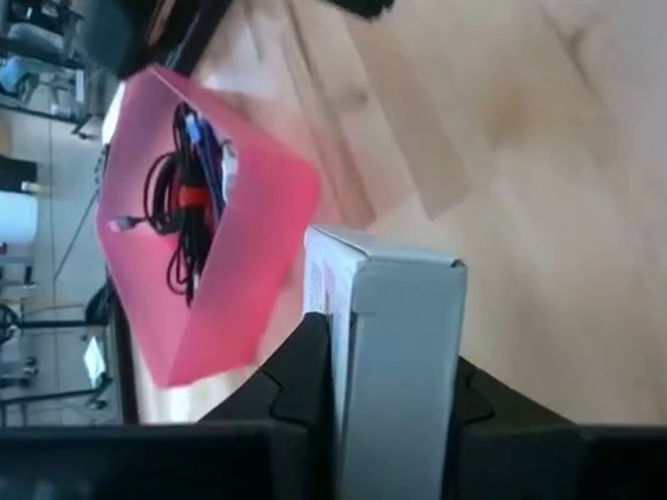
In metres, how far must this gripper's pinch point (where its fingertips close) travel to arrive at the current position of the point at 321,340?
0.024

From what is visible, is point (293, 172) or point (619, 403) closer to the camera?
point (619, 403)

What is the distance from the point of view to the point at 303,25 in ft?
1.111

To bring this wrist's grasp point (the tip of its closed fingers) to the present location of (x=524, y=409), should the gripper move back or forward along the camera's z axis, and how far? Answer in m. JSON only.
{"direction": "back", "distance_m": 0.046}

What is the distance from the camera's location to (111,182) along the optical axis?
1.496ft

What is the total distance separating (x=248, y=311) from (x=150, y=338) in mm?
107

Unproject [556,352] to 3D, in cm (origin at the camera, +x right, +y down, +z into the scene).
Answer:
(9.2, 4.3, 19.0)

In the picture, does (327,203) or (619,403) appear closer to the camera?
(619,403)

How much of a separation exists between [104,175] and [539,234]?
0.420 metres

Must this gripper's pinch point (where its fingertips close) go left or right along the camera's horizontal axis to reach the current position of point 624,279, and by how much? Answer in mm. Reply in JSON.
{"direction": "right", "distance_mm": 106}

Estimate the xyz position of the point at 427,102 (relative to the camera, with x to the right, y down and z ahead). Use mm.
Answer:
(51, -81, 248)

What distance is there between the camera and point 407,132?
0.838ft

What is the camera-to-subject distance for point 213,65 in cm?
43.9

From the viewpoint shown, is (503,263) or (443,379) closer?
(443,379)

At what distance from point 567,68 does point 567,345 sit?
4.63 inches

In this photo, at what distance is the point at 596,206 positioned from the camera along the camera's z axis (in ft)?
0.608

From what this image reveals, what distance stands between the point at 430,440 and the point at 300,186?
241 mm

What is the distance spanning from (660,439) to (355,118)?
269mm

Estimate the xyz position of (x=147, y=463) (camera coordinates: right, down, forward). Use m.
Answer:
(-0.015, 0.017, 0.034)

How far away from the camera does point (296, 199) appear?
0.958 ft

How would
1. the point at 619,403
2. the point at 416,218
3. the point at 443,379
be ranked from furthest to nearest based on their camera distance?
the point at 416,218 → the point at 619,403 → the point at 443,379

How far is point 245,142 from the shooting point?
10.29 inches

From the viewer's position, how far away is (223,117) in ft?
1.042

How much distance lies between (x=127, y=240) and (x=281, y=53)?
0.244 meters

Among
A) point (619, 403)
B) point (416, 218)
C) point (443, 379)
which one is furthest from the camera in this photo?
point (416, 218)

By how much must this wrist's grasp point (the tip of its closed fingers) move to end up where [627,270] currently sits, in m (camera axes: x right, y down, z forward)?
(0.107, -0.013, 0.065)

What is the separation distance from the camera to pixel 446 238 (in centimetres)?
23.1
